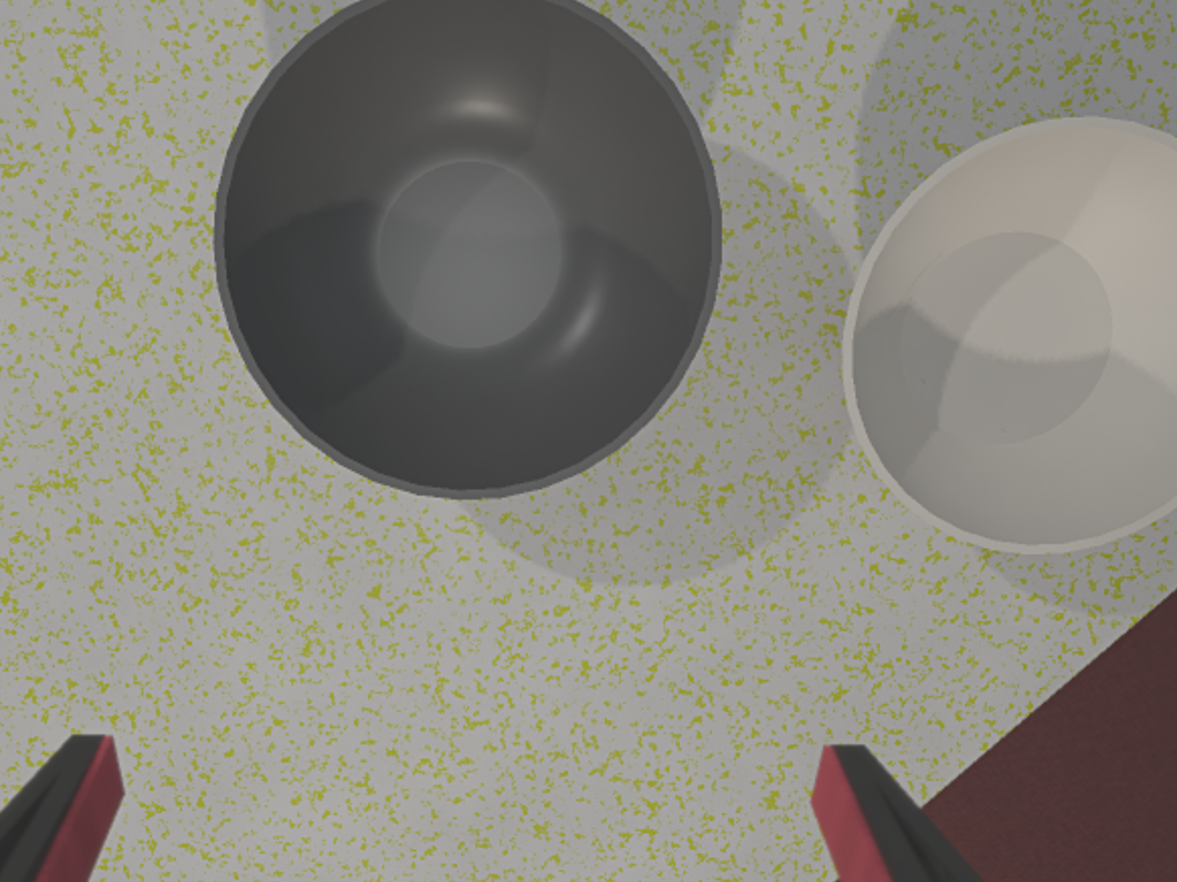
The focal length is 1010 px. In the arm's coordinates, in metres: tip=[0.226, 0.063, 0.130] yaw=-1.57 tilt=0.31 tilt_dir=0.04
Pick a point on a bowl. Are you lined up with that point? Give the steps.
Bowl: at (468, 237)
Going straight down, the gripper lands at: (479, 465)
Gap right in the image: about -0.005 m
Gap up in the image: about 0.070 m
Image right, in the arm's axes = (cos(yaw), sin(yaw)) = (cos(-1.57), sin(-1.57)) = (0.001, -1.000)
Image up, in the arm's axes = (-sin(yaw), cos(yaw)) = (1.000, 0.001)
Move = gap right * image right + gap up * image up = -0.005 * (0.001, -1.000) + 0.070 * (1.000, 0.001) = (0.070, 0.005) m
Goal = tip + move = (0.226, 0.063) + (0.070, 0.005) = (0.296, 0.068) m
Length of the move = sqrt(0.070^2 + 0.005^2) = 0.070 m
Lined up (within 0.02 m)? 0.070 >= 0.02, so no
